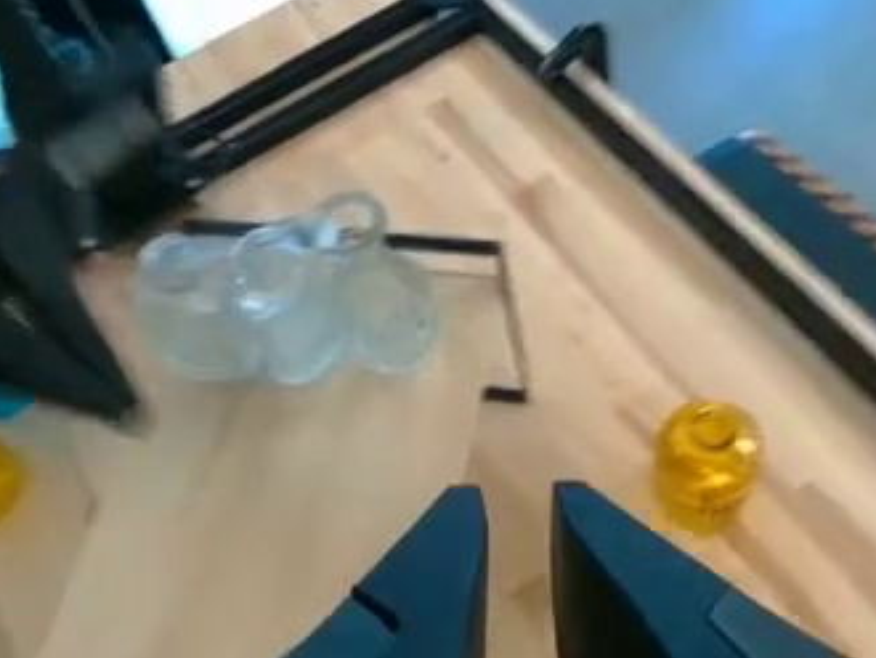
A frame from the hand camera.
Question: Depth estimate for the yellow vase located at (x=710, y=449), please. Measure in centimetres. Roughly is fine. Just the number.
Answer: 49

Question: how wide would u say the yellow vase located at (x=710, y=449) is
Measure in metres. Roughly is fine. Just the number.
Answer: 0.06

